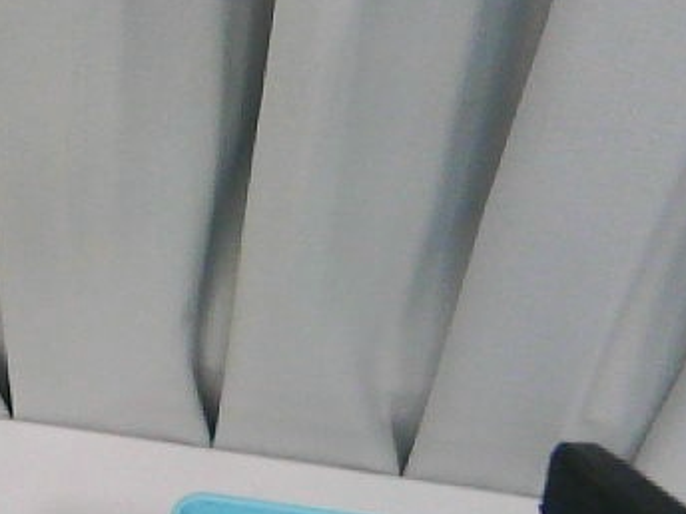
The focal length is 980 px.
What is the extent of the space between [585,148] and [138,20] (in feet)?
0.662

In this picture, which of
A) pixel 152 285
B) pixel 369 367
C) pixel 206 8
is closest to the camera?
pixel 206 8

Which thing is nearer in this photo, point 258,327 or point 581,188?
point 581,188

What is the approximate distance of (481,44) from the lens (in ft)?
1.453

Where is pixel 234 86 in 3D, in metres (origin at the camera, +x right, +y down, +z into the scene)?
(-0.051, -0.079, 0.455)

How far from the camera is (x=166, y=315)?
1.724 feet

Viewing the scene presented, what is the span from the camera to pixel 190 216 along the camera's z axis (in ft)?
1.597

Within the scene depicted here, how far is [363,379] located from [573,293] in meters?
0.129

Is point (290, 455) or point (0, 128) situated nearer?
point (0, 128)

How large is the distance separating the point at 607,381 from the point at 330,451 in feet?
0.537

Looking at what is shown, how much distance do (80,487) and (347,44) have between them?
31.2 cm

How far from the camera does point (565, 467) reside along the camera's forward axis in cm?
11.4

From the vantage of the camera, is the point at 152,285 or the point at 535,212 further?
the point at 152,285

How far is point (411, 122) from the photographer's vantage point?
457 mm

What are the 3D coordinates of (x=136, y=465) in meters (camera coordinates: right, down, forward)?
(-0.126, 0.127, 0.588)

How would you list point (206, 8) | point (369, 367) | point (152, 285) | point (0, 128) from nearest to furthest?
point (206, 8) < point (0, 128) < point (152, 285) < point (369, 367)

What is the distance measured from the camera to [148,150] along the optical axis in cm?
45.6

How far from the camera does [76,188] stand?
1.540 ft

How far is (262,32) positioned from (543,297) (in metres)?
0.190

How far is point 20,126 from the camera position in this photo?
0.452m

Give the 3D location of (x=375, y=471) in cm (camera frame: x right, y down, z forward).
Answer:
(2.0, 13.2, 60.8)

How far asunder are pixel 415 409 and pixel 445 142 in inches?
7.36

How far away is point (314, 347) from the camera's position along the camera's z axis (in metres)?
0.533
